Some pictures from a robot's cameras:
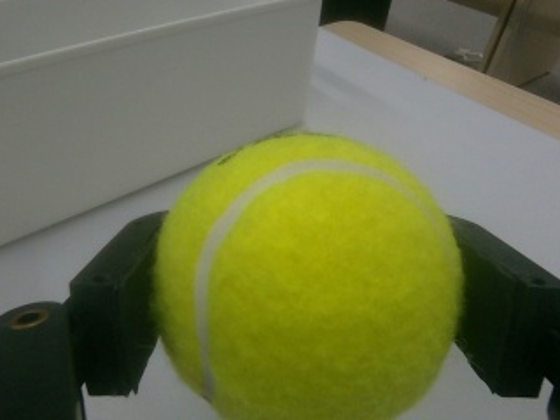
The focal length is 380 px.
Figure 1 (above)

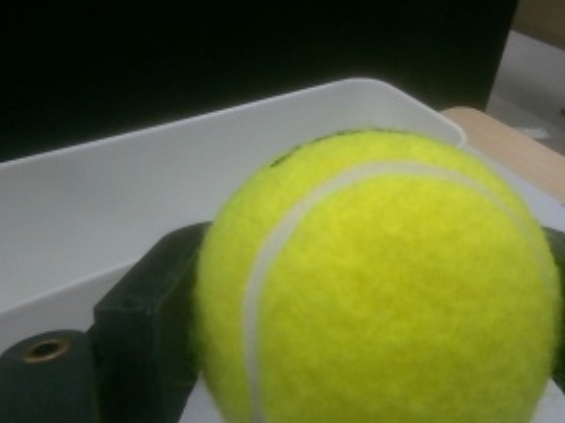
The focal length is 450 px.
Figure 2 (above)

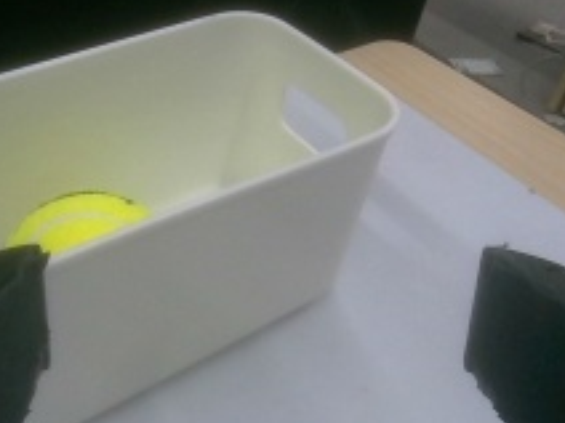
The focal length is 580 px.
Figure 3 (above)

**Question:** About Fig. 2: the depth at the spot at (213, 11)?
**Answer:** 1059 millimeters

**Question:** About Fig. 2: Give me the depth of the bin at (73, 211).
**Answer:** 242 millimeters

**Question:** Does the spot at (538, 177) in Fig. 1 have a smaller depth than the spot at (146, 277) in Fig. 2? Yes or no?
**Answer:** No

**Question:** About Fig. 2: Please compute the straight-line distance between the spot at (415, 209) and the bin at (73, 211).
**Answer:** 217 millimeters

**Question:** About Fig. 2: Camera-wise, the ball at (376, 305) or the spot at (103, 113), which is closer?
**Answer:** The ball at (376, 305)

